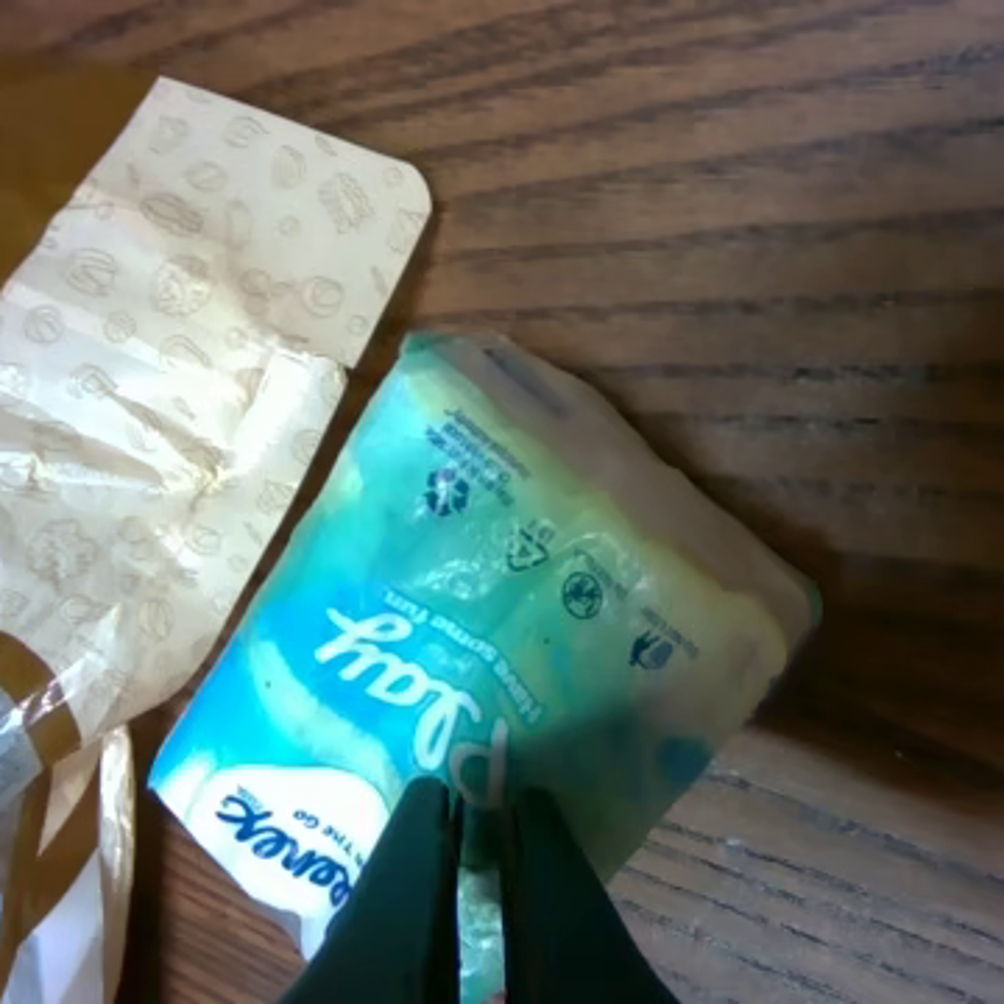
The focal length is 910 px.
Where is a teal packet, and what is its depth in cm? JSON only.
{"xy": [525, 626], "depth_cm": 9.3}
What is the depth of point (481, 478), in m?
0.093
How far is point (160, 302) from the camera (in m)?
0.112
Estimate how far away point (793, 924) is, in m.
0.109
